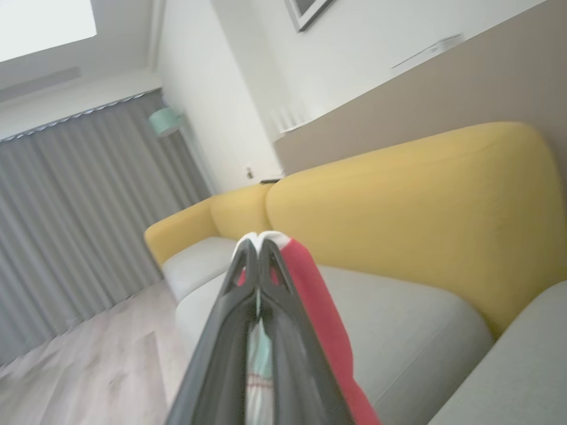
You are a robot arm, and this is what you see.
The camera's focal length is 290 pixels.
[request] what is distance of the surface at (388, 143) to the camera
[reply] 1.17m
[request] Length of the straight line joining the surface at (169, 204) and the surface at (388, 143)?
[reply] 2.84m
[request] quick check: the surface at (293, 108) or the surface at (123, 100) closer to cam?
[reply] the surface at (293, 108)
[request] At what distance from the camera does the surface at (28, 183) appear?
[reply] 2.73m
